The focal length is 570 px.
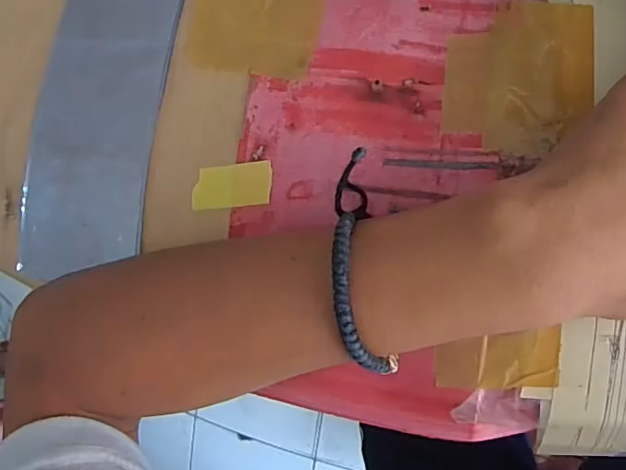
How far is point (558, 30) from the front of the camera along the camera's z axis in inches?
8.73

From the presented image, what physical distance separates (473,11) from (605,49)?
0.212 feet

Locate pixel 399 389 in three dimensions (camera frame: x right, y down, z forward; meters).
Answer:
(0.034, 0.068, 0.241)

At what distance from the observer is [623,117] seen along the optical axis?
18.1 centimetres

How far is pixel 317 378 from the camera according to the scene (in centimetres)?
25.7

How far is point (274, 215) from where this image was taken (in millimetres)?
263

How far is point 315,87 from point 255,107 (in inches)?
1.26

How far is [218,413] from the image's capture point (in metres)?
1.245

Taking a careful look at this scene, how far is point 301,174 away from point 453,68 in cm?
8.4

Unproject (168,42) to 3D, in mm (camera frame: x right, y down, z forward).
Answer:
(-82, -98, 289)

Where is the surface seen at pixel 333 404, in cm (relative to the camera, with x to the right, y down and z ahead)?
(0.6, 7.8, 25.4)

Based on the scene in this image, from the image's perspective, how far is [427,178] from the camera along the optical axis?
9.52 inches

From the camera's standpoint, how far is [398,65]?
0.249 metres

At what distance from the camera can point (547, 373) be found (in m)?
0.220

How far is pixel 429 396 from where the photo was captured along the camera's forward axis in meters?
0.236

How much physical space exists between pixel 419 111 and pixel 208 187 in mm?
109
